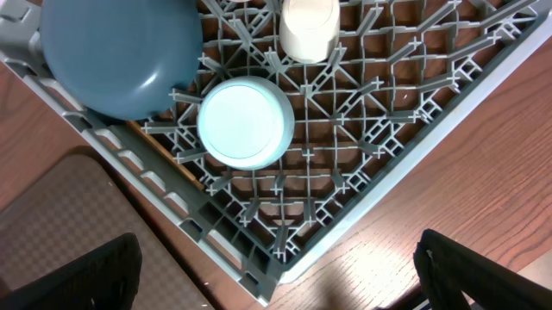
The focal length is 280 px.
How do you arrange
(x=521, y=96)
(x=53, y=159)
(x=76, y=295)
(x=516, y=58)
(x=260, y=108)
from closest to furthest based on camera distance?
1. (x=76, y=295)
2. (x=260, y=108)
3. (x=516, y=58)
4. (x=521, y=96)
5. (x=53, y=159)

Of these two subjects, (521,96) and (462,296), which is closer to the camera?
(462,296)

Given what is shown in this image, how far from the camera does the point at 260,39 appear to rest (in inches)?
14.65

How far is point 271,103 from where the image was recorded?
0.999 feet

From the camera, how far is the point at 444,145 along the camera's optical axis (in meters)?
0.38

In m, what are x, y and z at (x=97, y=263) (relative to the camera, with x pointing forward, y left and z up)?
(0.073, 0.047, -0.029)

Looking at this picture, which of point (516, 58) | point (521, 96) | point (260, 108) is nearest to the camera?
point (260, 108)

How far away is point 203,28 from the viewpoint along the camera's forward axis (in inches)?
15.20

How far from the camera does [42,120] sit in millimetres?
441

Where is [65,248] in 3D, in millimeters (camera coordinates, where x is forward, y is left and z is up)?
(459, 344, -157)

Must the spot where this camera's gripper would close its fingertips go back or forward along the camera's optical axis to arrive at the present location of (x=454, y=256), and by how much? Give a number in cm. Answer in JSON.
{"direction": "back", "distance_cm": 1.9}

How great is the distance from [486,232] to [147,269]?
0.51m

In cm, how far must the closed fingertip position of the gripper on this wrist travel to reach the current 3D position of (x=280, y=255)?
33.4

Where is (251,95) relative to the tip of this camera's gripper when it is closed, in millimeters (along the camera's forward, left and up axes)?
(210, 24, 99)

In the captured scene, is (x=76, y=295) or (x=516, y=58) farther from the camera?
(x=516, y=58)

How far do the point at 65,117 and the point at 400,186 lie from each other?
44.0 cm

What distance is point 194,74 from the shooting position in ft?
1.15

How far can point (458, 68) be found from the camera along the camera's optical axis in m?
0.35

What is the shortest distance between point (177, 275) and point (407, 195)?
369 millimetres

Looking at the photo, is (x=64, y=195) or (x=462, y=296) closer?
(x=462, y=296)

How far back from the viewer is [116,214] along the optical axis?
17.41 inches

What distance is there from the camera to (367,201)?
37.3 cm

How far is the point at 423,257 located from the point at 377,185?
29.0 cm

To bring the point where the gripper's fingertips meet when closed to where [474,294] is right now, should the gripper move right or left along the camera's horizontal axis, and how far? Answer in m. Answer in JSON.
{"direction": "right", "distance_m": 0.050}

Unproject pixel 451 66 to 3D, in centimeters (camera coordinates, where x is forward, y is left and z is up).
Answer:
(35.3, -22.6, 11.1)

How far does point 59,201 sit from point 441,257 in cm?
54.5

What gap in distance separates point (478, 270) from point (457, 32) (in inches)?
14.91
